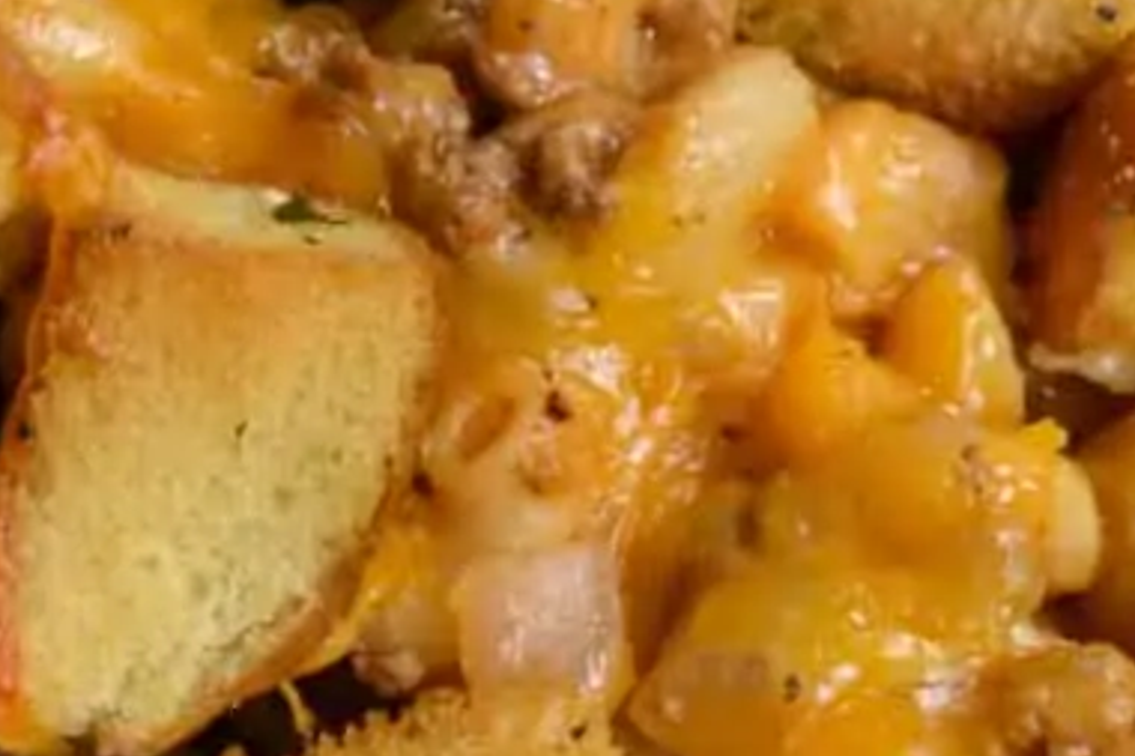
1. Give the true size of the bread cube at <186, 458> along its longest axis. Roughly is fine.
0.04 m
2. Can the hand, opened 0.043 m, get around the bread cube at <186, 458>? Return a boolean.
true
